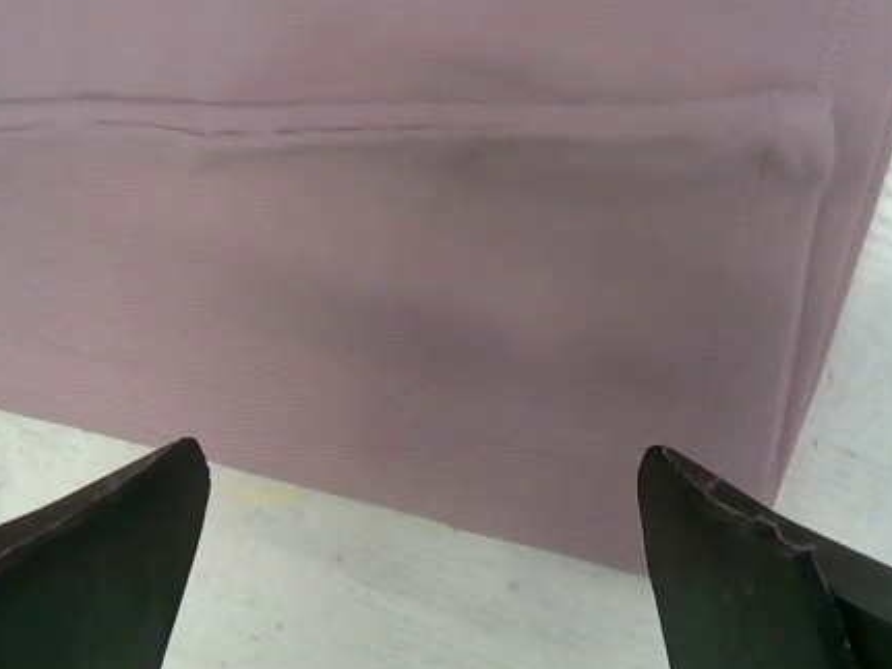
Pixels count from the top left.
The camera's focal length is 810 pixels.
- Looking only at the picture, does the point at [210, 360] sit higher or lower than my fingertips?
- The point at [210, 360] is higher in the picture.
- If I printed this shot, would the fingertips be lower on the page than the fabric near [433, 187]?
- Yes.
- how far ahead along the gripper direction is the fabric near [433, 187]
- Looks like 0.092 meters.
